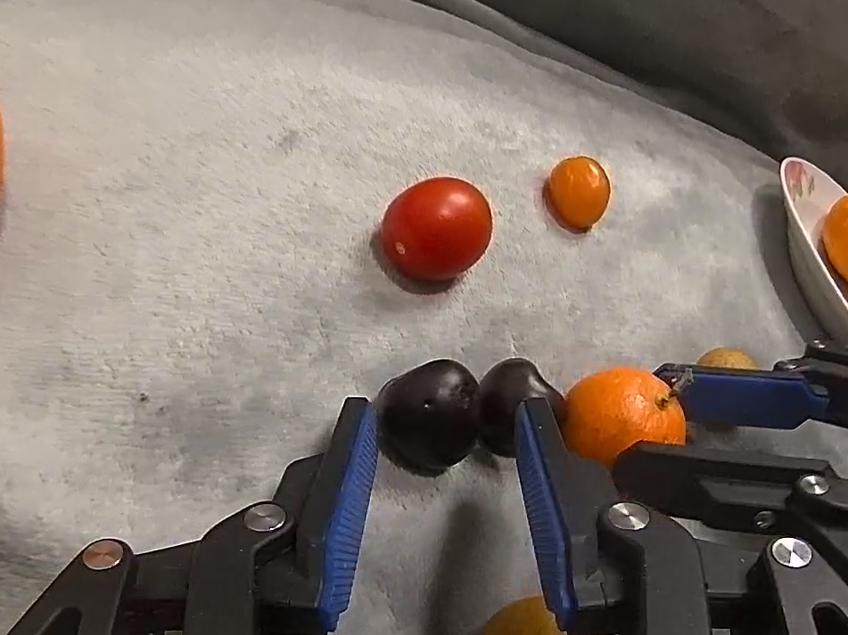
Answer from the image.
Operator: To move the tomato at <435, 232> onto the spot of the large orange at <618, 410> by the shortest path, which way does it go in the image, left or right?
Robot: right
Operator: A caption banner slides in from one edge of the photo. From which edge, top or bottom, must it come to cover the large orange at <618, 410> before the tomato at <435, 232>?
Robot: bottom
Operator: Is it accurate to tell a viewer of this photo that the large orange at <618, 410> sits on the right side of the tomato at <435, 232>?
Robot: yes
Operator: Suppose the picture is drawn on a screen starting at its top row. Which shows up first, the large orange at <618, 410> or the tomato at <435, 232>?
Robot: the tomato
